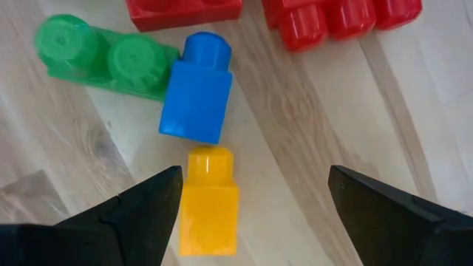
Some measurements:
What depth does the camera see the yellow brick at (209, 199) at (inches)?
4.9 inches
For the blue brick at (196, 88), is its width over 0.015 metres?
yes
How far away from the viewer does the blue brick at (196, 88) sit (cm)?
12.0 centimetres
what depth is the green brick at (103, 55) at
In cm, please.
11.6 centimetres
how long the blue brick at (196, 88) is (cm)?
5.7 centimetres
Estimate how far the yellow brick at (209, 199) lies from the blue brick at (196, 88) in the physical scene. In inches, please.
2.3 inches
